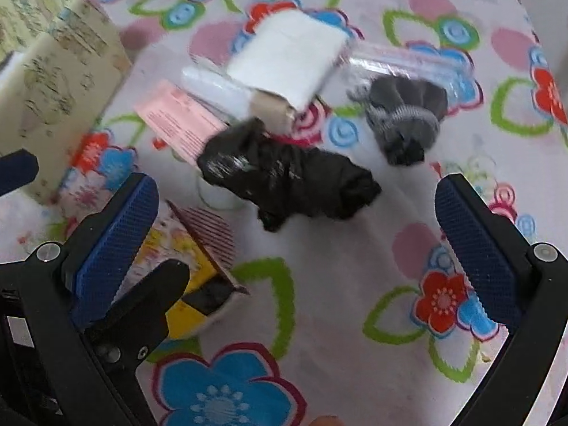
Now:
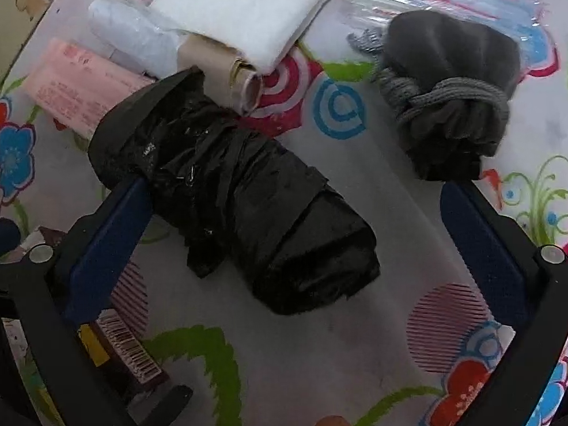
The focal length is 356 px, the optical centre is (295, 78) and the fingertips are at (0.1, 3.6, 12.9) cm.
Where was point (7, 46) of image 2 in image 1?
[104, 93]
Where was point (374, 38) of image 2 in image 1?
[362, 92]
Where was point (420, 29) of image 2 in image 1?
[388, 84]
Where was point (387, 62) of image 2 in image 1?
[370, 102]
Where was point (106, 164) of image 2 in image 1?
[212, 167]
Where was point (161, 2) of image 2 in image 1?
[233, 71]
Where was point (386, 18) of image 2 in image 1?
[368, 80]
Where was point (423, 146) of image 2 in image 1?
[391, 145]
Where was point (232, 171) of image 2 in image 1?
[300, 159]
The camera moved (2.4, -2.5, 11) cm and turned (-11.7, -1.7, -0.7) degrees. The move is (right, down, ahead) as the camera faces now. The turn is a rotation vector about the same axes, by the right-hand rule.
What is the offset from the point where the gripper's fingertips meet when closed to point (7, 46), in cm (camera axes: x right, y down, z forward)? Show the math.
Same point in image 1: (104, 93)
Lens distortion: too large to triangulate
Estimated depth ≈ 16.8 cm
Right of the camera ≈ -18.0 cm
Down from the camera ≈ -2.0 cm
From the fingertips = (right, down, depth) - fingertips = (-18.0, -2.0, 16.8) - (0.1, 3.6, 12.9) = (-18.1, -5.6, 3.9) cm
Between the fingers? no
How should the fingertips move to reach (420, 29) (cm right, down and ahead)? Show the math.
Same point in image 1: (388, 84)
Lens distortion: too large to triangulate
Estimated depth ≈ 12.1 cm
Right of the camera ≈ 4.5 cm
Down from the camera ≈ -1.8 cm
From the fingertips = (right, down, depth) - fingertips = (4.5, -1.8, 12.1) - (0.1, 3.6, 12.9) = (4.4, -5.4, -0.8) cm
Between the fingers? no
